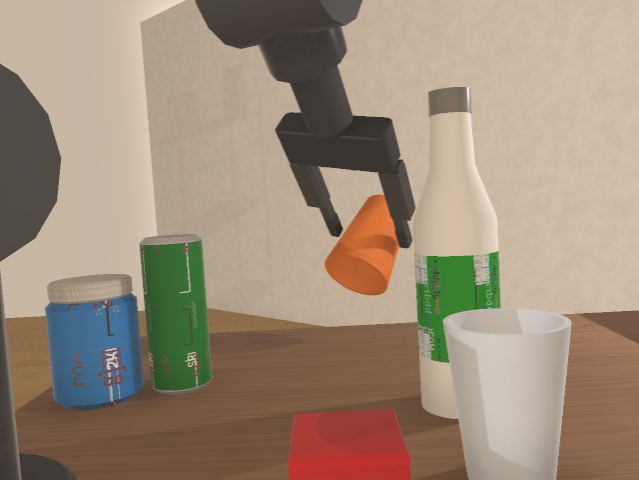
The z-distance from the camera to the can near (176, 313) is 0.487 metres.
From the lens, the cup near (509, 390) is about 0.289 metres away.
The range from the camera to the bottle near (451, 243) is 0.398 metres.
A string stretched from the cup near (509, 390) to the can near (176, 313) would measure 0.292 metres.
Between the spot at (556, 458) and the spot at (329, 97), the one lying at greater depth is the spot at (329, 97).
The spot at (144, 241) sits 0.491 metres from the camera.
